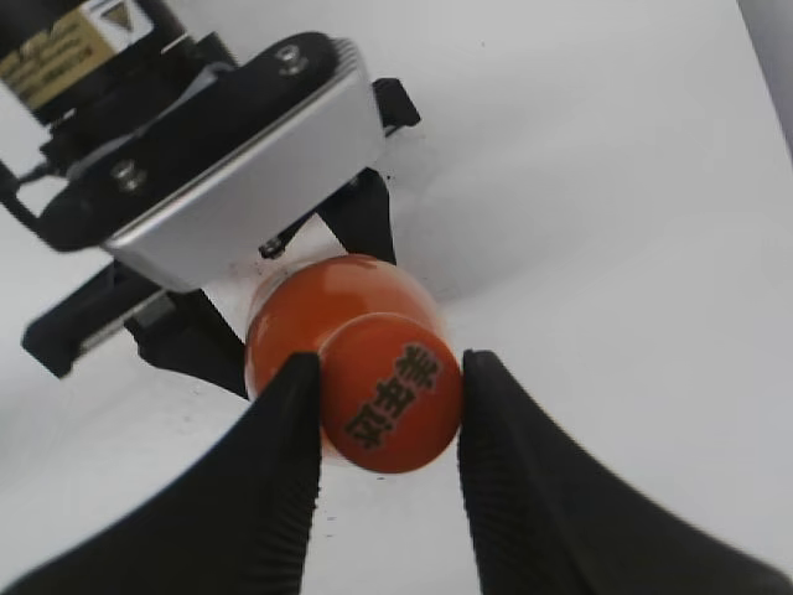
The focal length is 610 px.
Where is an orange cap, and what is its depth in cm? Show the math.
Location: (392, 381)
Opposite edges: (391, 314), (391, 472)
Size in the image = 472 - 314 = 158 px
Physical size ≈ 3.0 cm
Distance = focal length × physical size / size in the image = 610 × 3.0 / 158 = 11.6 cm
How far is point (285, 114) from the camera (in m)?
0.135
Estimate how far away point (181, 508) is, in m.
0.071
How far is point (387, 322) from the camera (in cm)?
11.8
